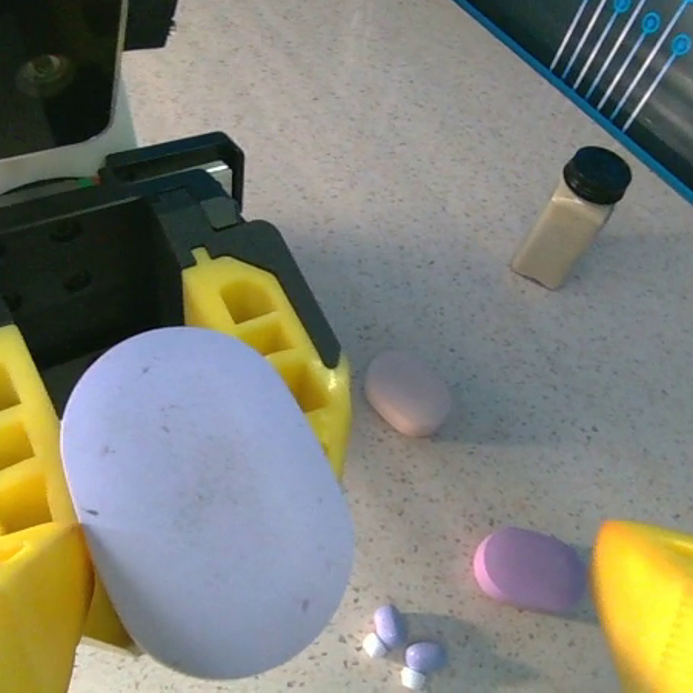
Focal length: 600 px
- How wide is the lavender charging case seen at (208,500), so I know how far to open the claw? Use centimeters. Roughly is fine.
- Approximately 4 centimeters.
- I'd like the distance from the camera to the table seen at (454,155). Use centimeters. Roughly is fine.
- Approximately 55 centimeters.
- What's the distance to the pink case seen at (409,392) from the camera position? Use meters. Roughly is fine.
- Approximately 0.38 meters.
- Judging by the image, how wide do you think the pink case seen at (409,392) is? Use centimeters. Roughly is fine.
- Approximately 6 centimeters.
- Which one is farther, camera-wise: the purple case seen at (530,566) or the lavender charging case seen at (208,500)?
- The purple case.
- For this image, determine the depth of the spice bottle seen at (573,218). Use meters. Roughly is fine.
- Approximately 0.41 meters.
